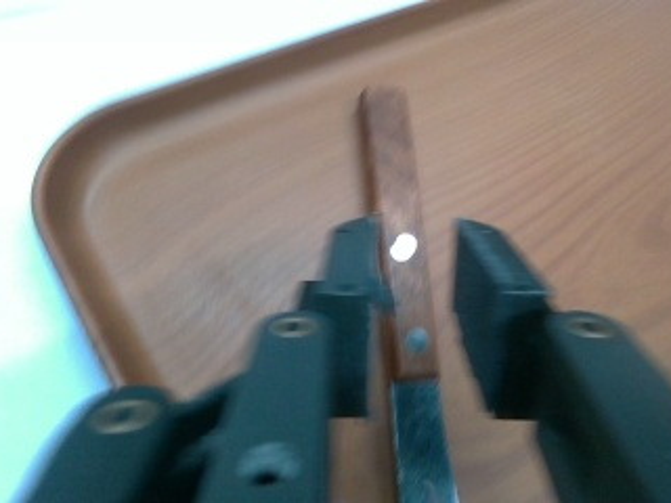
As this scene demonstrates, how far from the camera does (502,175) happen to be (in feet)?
0.53

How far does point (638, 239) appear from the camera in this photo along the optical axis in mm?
157

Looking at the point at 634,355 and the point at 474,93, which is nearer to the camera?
the point at 634,355

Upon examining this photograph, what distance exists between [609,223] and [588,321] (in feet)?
0.35

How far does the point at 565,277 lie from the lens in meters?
0.15

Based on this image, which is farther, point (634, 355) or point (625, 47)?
point (625, 47)

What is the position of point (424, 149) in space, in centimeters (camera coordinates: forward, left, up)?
(16.0, -3.2, 3.6)

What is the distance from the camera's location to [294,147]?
0.15m

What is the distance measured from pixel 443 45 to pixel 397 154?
0.07m

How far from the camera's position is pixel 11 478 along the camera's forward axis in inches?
4.22

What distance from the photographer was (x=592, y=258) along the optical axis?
151 millimetres

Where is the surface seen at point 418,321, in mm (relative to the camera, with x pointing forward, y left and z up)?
(111, -21, -17)

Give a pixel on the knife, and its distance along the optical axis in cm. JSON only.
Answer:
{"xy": [403, 263], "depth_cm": 11.9}

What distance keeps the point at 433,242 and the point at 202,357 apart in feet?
0.25

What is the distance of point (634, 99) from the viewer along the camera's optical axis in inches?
7.40

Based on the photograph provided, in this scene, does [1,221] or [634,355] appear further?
[1,221]

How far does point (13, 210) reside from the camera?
134 millimetres

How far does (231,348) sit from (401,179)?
6.8cm
